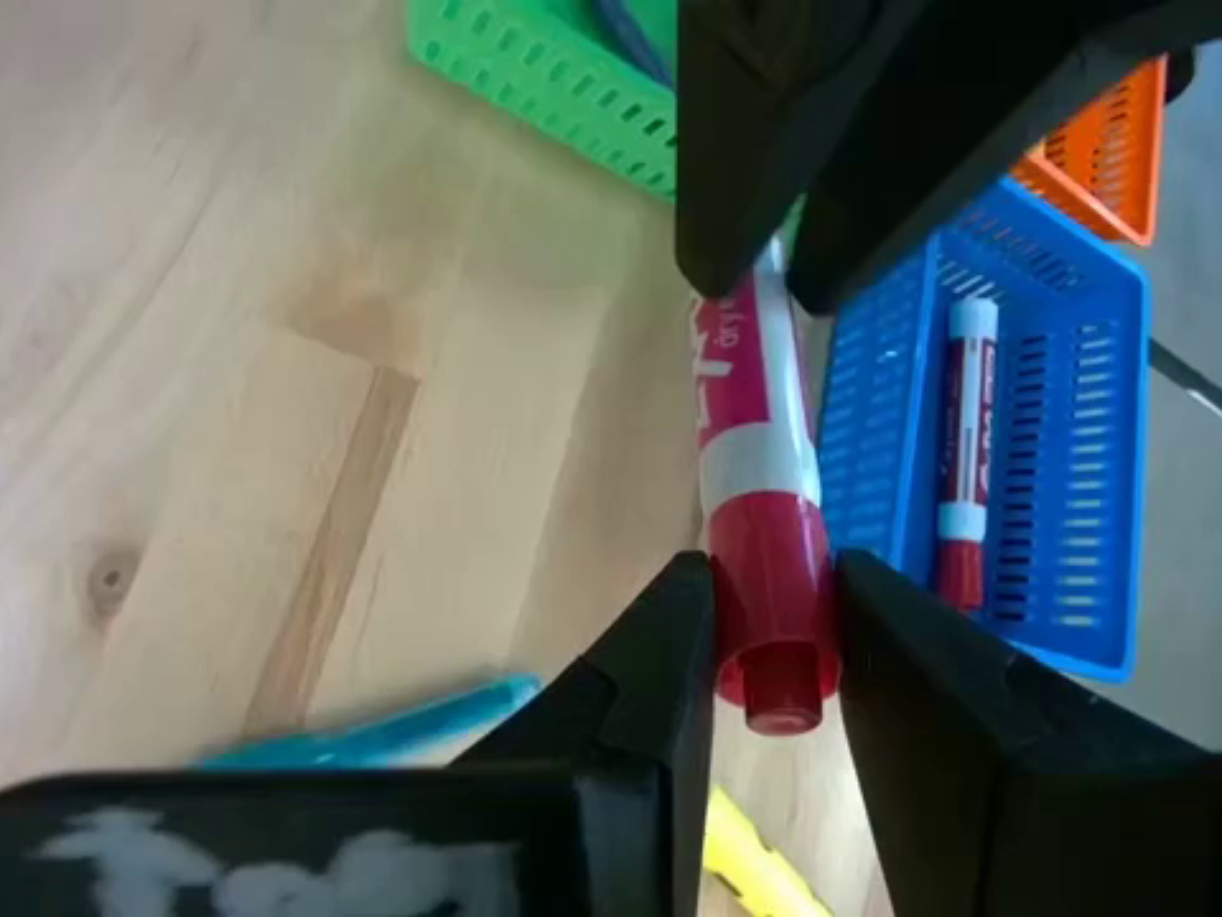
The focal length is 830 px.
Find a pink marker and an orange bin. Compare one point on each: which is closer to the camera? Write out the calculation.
Pink marker: at (759, 472), depth ~ 11.1 cm
Orange bin: at (1095, 161), depth ~ 34.4 cm
Compare the depths: 11.1 < 34.4
Answer: pink marker
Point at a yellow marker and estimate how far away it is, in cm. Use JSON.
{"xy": [744, 862], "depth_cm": 23.3}
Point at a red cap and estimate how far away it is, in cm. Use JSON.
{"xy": [958, 551], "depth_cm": 29.6}
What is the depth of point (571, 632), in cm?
23.2
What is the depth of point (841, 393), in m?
0.280
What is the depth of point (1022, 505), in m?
0.318
